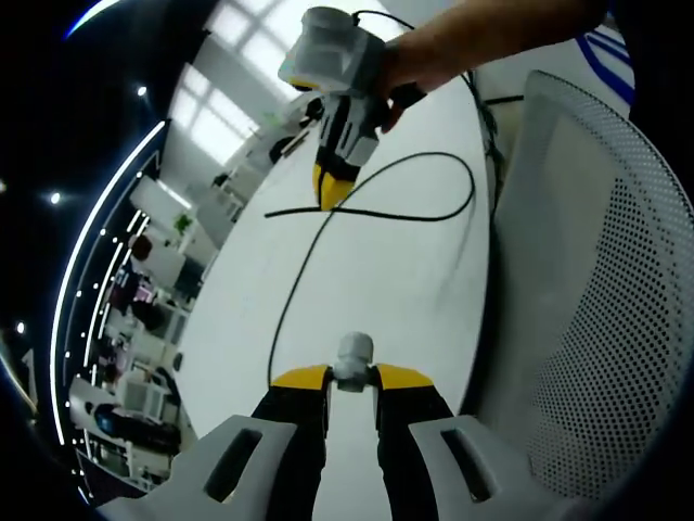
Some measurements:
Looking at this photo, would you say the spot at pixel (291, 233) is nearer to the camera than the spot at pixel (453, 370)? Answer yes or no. no
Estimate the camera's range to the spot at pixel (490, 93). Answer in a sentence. Along the camera's viewing axis, the spot at pixel (490, 93) is 1424 millimetres out.
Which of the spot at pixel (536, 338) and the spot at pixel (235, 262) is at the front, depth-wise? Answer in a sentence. Between the spot at pixel (536, 338) and the spot at pixel (235, 262), the one closer to the camera is the spot at pixel (536, 338).
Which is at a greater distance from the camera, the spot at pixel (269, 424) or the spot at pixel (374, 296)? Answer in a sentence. Of the spot at pixel (269, 424) and the spot at pixel (374, 296), the camera is farther from the spot at pixel (374, 296).
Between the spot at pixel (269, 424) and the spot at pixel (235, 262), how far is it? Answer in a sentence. The estimated distance from the spot at pixel (269, 424) to the spot at pixel (235, 262) is 882 millimetres.
